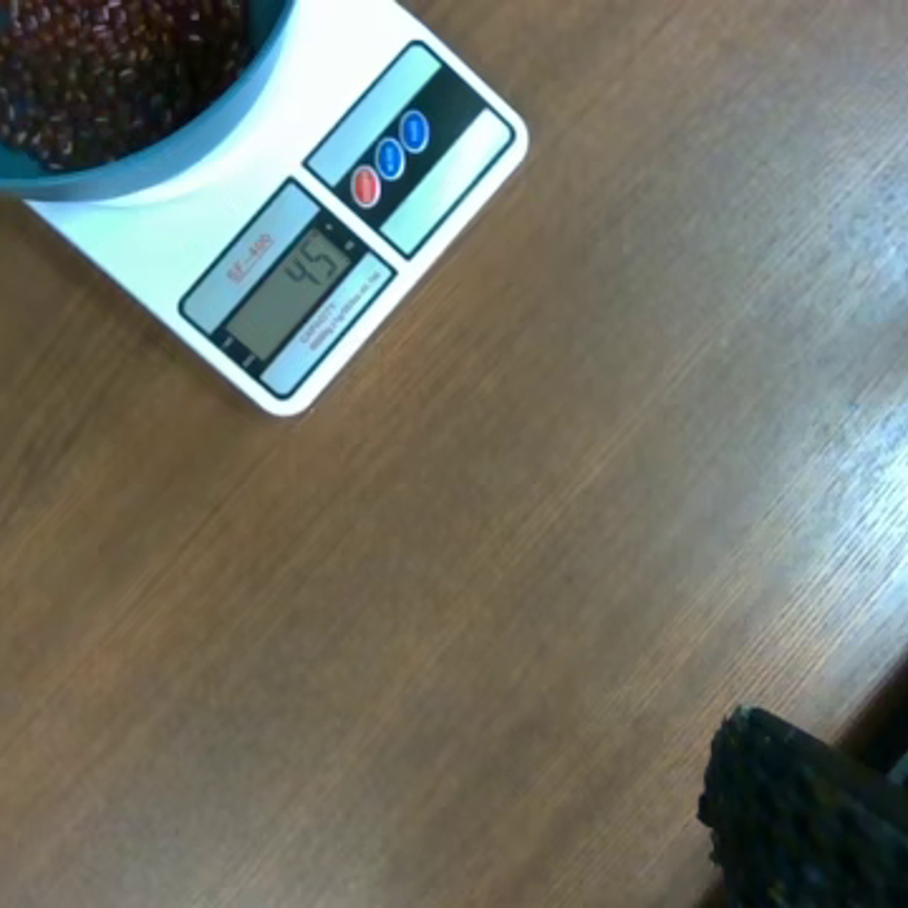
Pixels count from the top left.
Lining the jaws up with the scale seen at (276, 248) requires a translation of 2.6 cm to the left and 0.5 cm up.
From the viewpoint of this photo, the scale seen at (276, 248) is 31.4 cm away.
